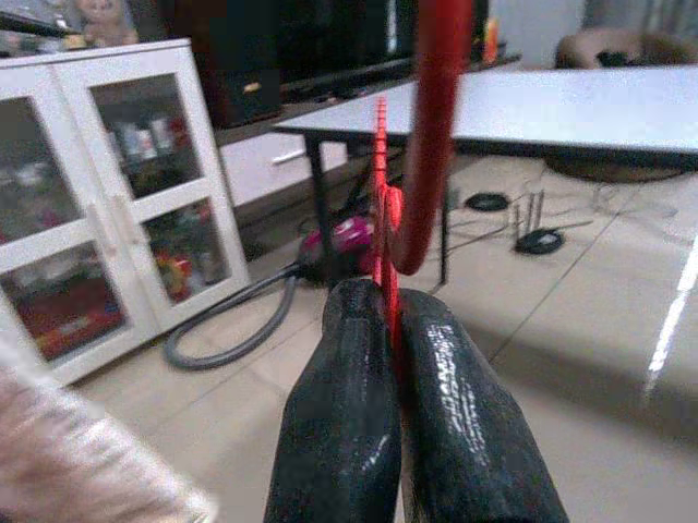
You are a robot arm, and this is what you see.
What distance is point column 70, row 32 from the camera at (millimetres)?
1179 millimetres
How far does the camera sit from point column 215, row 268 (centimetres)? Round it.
145 centimetres
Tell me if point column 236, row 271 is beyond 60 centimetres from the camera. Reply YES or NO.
YES
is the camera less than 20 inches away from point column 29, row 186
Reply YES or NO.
NO
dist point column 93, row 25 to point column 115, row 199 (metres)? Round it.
0.52 metres
